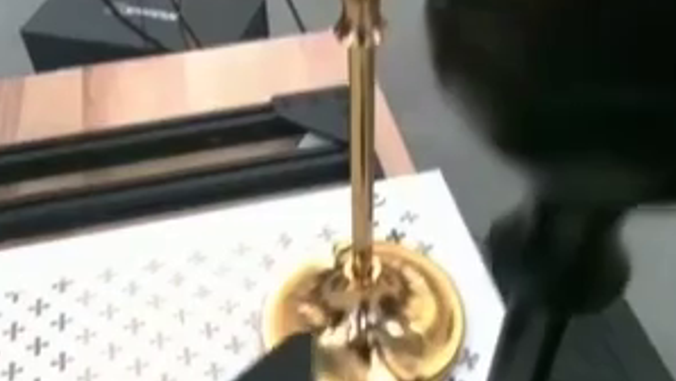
How far is the surface at <10, 114> from me, looking through this camera?

roughly 22.3 inches

Tell me the distance from the viewpoint to the surface at <547, 5>.

roughly 1.8 inches

How far is the surface at <105, 162> from where the picture was taken?

roughly 20.1 inches

How much is the distance from the surface at <137, 7> to the surface at <547, 5>?

roughly 73.1 inches

